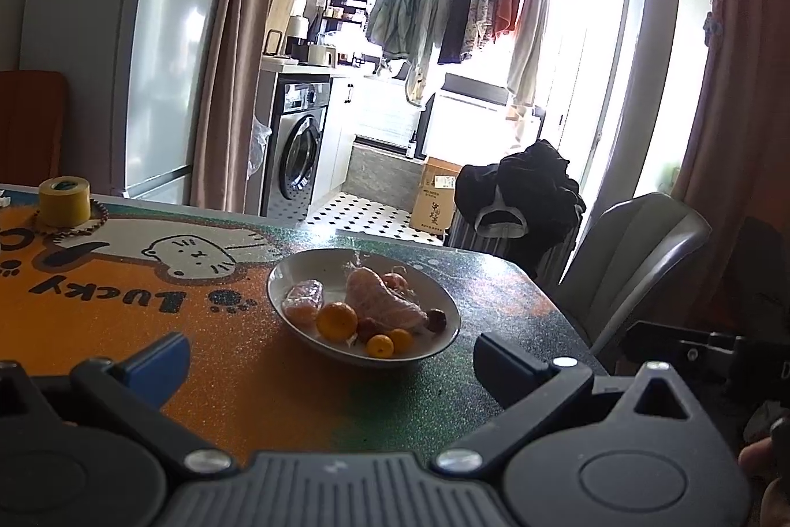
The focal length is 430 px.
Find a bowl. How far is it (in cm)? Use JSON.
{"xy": [324, 266], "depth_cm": 51.2}
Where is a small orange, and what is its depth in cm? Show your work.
Pixel: (337, 321)
Edges: (316, 321), (357, 321)
Apparent span = 357 - 316 = 41 px
True span ≈ 4.0 cm
Distance from the camera = focal length · true span / apparent span = 430 · 4.0 / 41 = 42.0 cm
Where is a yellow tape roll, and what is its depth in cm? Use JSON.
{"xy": [64, 206], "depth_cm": 51.0}
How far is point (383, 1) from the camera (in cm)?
203.2
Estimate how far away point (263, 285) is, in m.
0.50
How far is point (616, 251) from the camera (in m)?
1.03
